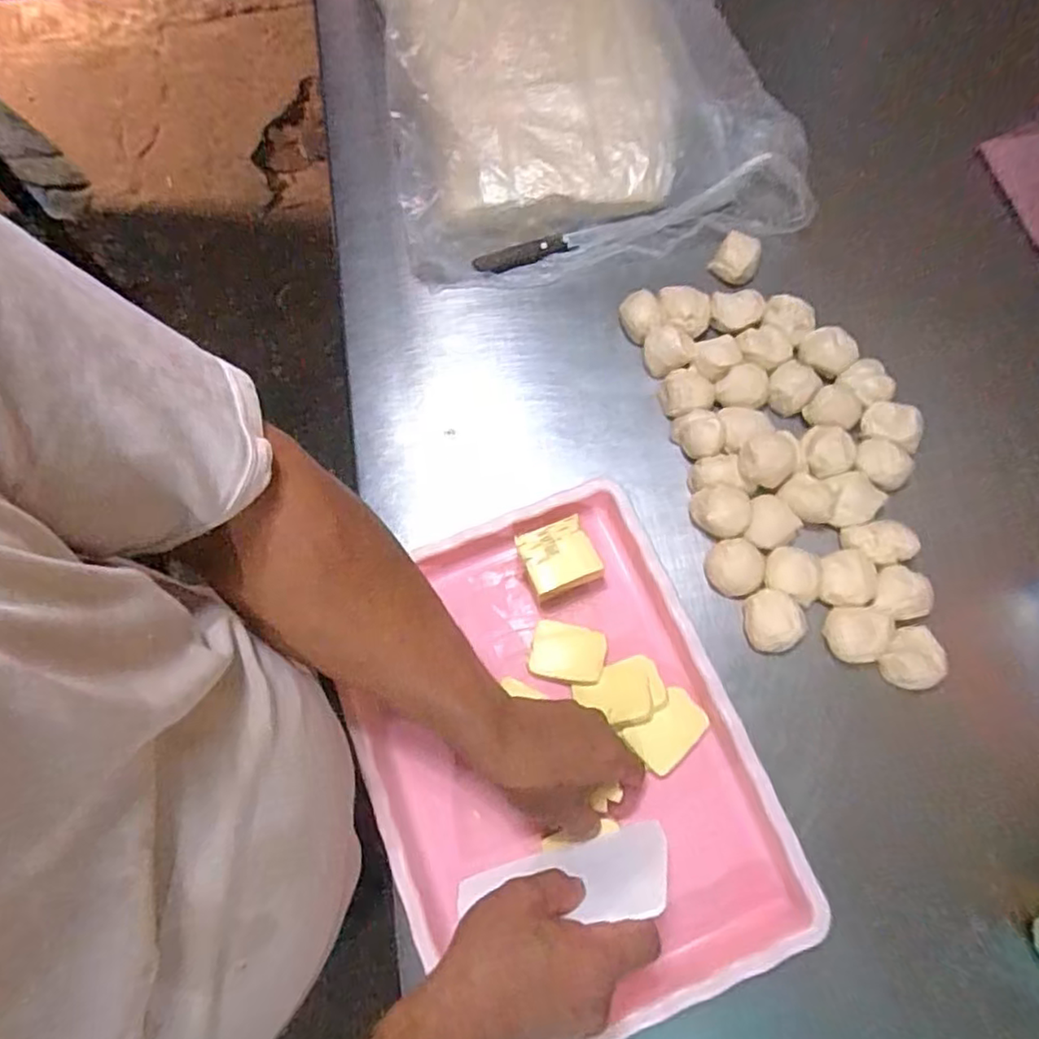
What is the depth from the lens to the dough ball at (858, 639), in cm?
52.3
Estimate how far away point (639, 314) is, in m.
0.596
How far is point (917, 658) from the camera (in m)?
0.498
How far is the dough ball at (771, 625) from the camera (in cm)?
52.5
